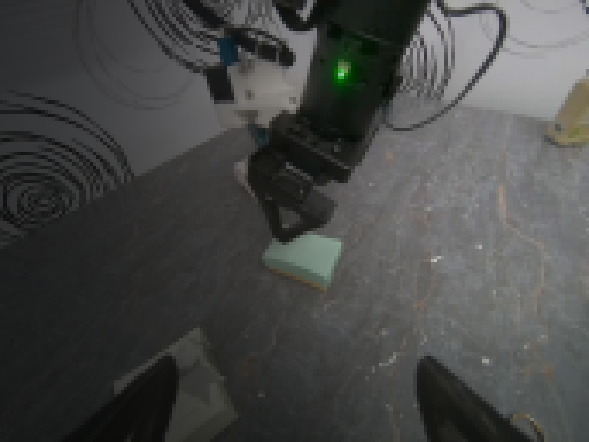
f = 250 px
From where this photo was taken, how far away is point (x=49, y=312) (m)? around 0.306 metres
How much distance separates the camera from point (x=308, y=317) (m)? around 0.259 metres
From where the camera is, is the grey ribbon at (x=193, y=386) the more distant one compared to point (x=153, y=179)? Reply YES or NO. NO
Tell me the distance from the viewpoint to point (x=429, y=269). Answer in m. around 0.278 metres
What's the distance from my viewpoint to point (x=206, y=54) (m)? around 0.544 metres
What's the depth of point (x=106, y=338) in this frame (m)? around 0.273 metres
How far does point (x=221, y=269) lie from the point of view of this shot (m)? around 0.317 metres
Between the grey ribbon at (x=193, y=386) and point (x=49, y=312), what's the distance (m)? around 0.250 metres
